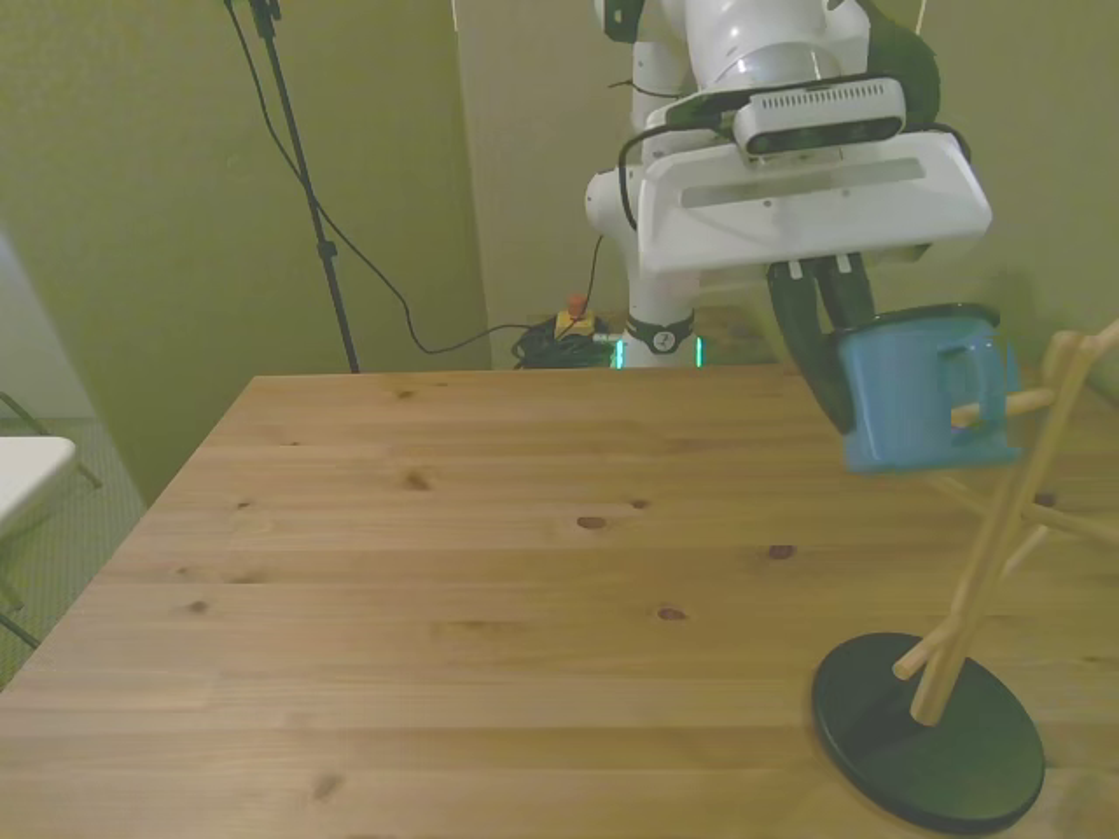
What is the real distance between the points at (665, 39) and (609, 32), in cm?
6.8
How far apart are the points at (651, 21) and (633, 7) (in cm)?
3.1
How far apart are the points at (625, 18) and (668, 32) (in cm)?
5.7
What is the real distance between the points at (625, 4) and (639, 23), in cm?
3.0
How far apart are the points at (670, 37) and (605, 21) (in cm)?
8.0
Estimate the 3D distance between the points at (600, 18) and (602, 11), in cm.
1.3
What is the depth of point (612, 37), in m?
0.832
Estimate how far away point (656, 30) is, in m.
0.812
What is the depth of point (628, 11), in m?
0.787
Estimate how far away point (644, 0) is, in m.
0.782
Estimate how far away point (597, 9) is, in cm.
81.8
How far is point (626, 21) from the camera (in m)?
0.799
